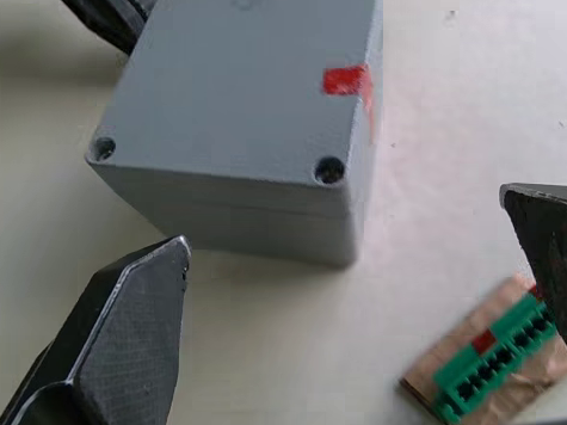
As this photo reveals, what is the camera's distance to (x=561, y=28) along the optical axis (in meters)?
0.181

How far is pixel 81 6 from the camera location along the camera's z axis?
188 millimetres

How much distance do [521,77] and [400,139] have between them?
56 millimetres

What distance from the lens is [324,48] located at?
12.6 cm

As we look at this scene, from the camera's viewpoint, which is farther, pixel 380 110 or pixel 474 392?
pixel 380 110

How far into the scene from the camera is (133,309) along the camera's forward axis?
0.079 metres

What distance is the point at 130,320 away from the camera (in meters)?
0.078

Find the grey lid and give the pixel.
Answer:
[236, 82]

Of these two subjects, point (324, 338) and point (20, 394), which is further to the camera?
point (324, 338)

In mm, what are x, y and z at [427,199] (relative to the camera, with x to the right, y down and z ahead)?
(49, -4, 157)

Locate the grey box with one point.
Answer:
(225, 228)

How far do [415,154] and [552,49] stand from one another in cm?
7.5

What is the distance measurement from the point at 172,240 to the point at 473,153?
0.112 meters

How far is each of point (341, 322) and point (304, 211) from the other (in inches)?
1.73

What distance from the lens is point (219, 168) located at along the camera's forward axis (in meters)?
0.114

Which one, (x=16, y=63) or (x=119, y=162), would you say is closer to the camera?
(x=119, y=162)

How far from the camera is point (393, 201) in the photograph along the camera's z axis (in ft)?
0.521

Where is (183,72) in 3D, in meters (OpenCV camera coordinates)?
(-0.028, -0.039, 0.131)

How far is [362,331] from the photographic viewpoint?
143 mm
